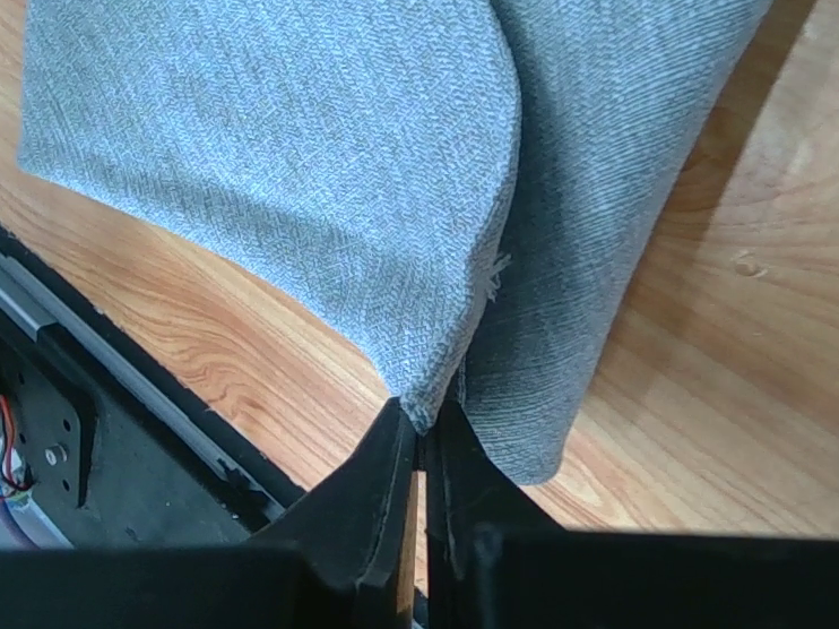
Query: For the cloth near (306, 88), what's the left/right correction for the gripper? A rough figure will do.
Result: 0.03 m to the left
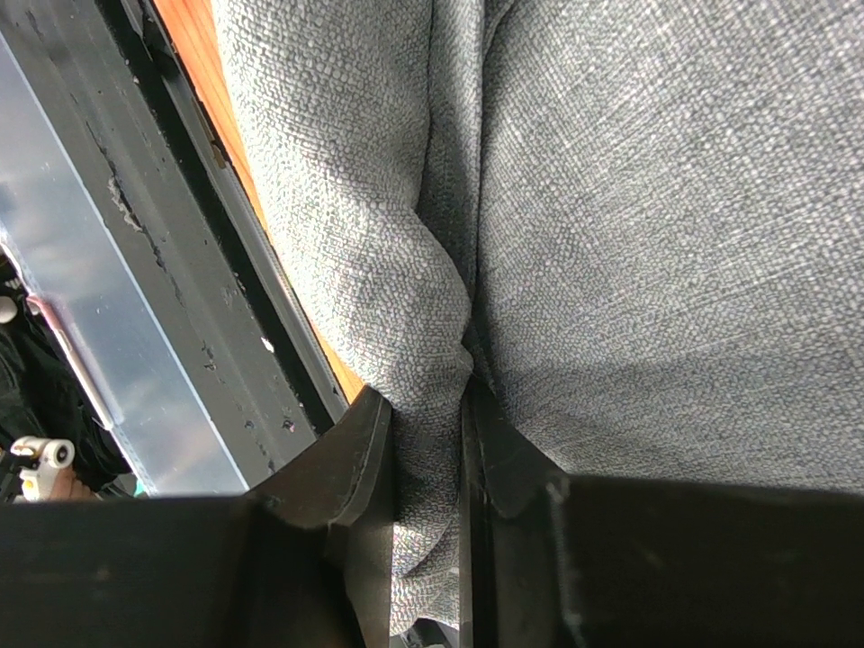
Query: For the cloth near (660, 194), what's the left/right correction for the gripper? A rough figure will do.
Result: 0.04 m to the right
